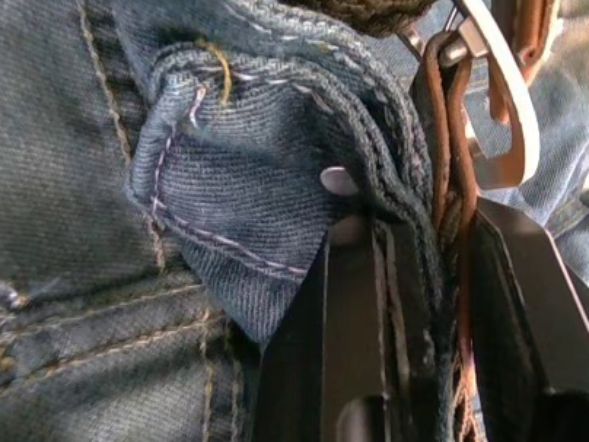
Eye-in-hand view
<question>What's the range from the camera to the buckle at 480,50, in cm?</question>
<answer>8.3</answer>
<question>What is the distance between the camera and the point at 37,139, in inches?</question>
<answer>3.6</answer>
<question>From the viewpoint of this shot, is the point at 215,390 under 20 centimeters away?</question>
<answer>Yes.</answer>
